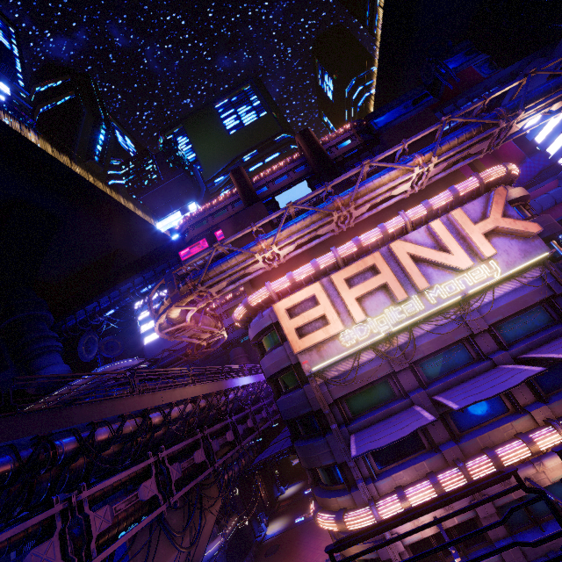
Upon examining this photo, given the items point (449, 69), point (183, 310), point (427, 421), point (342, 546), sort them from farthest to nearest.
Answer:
point (449, 69)
point (183, 310)
point (427, 421)
point (342, 546)

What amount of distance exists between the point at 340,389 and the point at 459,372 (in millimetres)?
6909

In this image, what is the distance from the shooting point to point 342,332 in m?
17.0

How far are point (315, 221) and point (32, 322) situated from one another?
55347 millimetres

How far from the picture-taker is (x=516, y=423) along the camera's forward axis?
14.9 metres

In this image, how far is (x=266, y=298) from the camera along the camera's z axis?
19391 millimetres

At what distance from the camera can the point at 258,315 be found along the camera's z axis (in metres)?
20.0

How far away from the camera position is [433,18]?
6084cm

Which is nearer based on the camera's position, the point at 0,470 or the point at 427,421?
the point at 0,470

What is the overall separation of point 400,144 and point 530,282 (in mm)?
11083

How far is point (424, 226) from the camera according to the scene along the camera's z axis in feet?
57.8

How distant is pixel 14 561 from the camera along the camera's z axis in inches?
348

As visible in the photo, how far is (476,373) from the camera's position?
52.1 feet

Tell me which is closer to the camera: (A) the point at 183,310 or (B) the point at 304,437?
(B) the point at 304,437

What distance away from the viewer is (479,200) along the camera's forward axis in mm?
17281

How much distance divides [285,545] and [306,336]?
35.0 metres

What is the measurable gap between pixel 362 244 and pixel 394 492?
1417 cm

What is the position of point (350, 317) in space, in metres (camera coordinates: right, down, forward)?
(4.27, 2.23, 17.17)

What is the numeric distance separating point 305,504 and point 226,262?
151 ft

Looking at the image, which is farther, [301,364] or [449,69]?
[449,69]

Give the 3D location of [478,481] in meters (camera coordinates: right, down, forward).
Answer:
(2.43, 2.48, 3.47)

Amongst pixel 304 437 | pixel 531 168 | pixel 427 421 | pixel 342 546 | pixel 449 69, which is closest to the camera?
pixel 342 546

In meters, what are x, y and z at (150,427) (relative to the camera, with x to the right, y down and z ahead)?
(-6.68, 7.49, 14.39)
